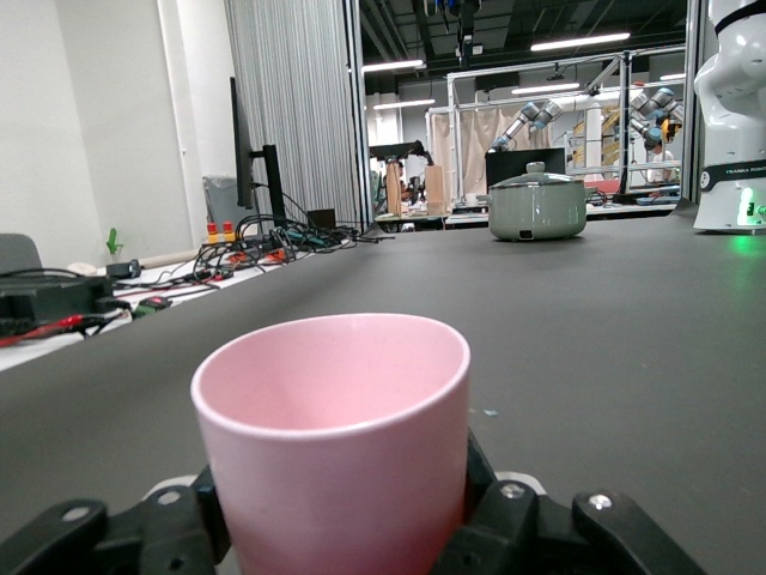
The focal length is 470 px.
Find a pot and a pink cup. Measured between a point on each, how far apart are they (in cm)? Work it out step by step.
Pot: at (539, 204), depth ~ 111.5 cm
Pink cup: at (333, 418), depth ~ 15.0 cm
Difference in the image plane ~ 46.0 cm
Depth difference = 111.5 - 15.0 = 96.5 cm
Total distance = sqrt(difference in the image plane**2 + depth difference**2) = sqrt(46.0**2 + 96.5**2) = 106.9 cm
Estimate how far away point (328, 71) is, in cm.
285.1
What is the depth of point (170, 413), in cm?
30.0
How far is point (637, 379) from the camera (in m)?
0.294
